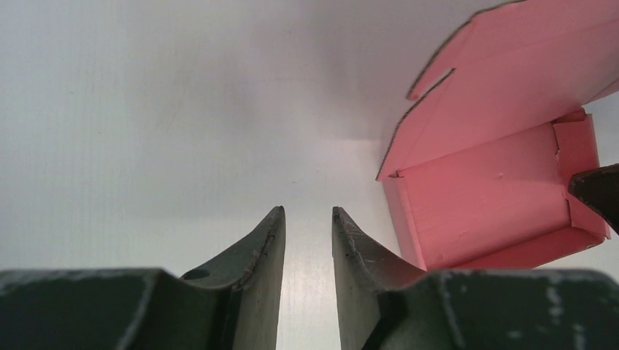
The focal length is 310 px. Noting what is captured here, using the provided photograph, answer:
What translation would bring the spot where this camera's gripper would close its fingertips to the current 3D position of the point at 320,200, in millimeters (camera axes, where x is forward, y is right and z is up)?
(47, 7, 2)

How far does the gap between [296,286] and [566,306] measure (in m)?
0.18

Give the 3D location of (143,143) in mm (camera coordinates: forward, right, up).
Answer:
(180, -97, 19)

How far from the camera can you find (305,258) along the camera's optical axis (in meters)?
0.20

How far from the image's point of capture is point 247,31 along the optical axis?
0.18m

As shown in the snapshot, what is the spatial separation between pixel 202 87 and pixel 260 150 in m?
0.05

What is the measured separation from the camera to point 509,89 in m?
0.15

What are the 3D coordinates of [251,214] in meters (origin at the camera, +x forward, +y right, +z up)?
(0.192, -0.036, -0.024)

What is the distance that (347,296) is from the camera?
0.262 ft

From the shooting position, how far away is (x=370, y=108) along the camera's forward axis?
0.19 metres

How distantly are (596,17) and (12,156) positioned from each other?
280 mm

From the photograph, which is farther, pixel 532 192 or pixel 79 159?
pixel 532 192

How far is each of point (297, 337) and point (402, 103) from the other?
165mm

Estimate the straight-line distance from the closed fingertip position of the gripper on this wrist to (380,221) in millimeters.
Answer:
72

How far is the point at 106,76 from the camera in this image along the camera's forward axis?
174 millimetres

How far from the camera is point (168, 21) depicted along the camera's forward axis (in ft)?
0.57

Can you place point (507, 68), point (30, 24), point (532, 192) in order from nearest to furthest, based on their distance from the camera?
point (507, 68) → point (30, 24) → point (532, 192)

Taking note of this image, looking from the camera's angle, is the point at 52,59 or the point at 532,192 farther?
the point at 532,192

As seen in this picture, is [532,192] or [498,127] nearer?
[498,127]

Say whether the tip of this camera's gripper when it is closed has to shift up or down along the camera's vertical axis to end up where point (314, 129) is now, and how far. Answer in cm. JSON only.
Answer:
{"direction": "up", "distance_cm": 4.6}

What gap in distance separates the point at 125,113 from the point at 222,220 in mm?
82

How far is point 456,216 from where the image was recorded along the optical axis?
0.20 metres

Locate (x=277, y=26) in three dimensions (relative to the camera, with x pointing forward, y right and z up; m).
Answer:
(0.182, -0.019, 0.088)

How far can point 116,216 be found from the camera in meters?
0.18

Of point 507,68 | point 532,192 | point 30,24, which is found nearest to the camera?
point 507,68

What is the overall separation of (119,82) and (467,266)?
0.24 meters

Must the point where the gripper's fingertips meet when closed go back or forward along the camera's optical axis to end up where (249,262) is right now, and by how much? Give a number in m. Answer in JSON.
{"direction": "back", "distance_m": 0.067}
